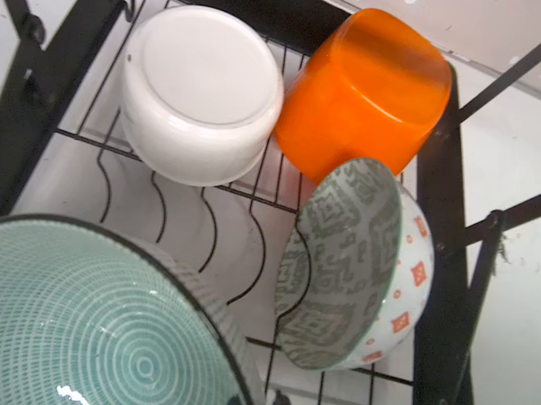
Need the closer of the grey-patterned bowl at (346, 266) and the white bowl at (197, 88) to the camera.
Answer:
the white bowl
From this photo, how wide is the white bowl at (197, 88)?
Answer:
0.098 meters
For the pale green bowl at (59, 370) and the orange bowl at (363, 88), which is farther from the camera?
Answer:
the orange bowl
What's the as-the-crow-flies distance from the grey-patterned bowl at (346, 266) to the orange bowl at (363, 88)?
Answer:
0.113 meters
